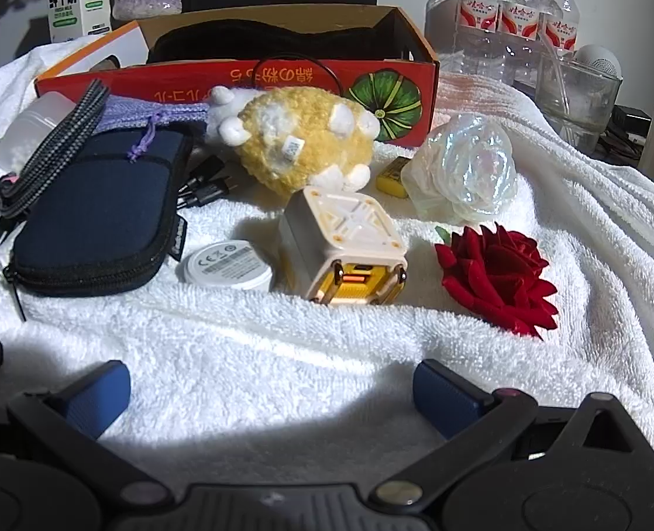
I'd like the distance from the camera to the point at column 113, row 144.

194 millimeters

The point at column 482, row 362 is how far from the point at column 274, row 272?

94 millimeters

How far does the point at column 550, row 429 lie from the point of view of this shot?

82 millimeters

